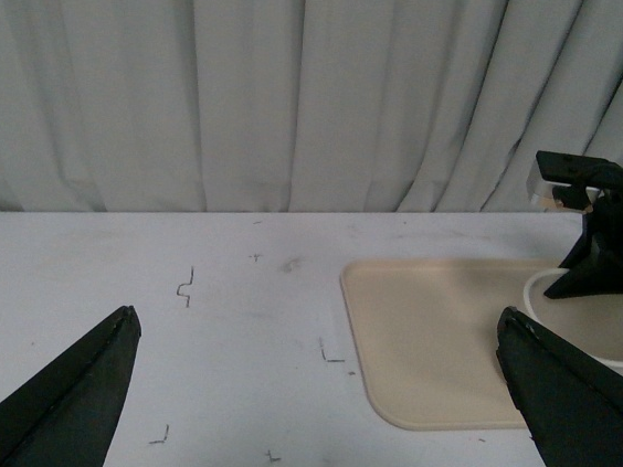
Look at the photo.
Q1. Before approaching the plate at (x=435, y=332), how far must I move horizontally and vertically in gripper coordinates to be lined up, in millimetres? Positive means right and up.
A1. [159, -252]

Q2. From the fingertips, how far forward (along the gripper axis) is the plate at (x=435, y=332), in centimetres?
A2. 24.6

